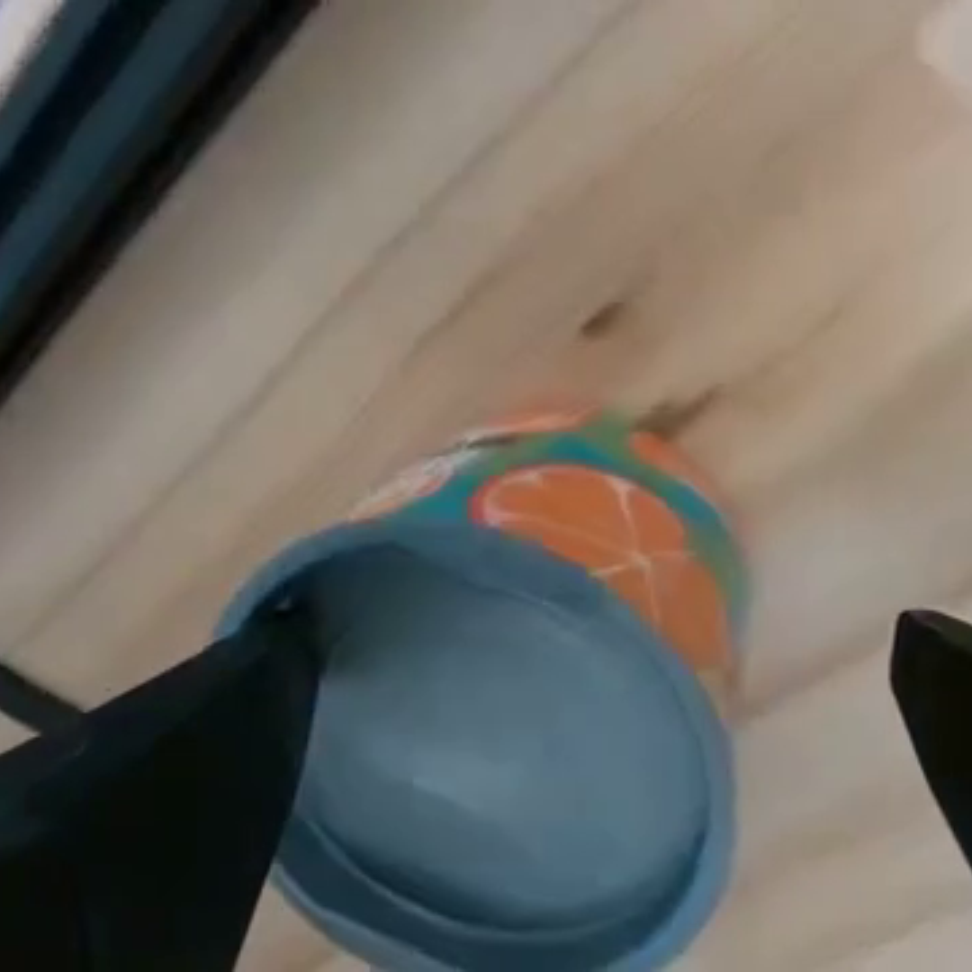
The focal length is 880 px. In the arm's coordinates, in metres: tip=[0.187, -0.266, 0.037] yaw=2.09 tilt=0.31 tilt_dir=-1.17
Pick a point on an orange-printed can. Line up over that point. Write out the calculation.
Orange-printed can: pixel (492, 743)
Going straight down, the gripper lands at: (621, 640)
Offset right in the picture: about -0.015 m
Offset up in the picture: about -0.014 m
Picture right, in the arm's axes = (cos(yaw), sin(yaw)) = (cos(2.09), sin(2.09)) = (-0.496, 0.868)
Picture up, in the arm's axes = (-sin(yaw), cos(yaw)) = (-0.868, -0.496)
Move = offset right * picture right + offset up * picture up = -0.015 * (-0.496, 0.868) + (-0.014) * (-0.868, -0.496) = (0.020, -0.006) m
Target = tip + move = (0.187, -0.266) + (0.020, -0.006) = (0.207, -0.272) m
Length of the move = sqrt(0.020^2 + (-0.006)^2) = 0.021 m
Lined up to begin with (within 0.02 m)? 0.021 >= 0.02, so no
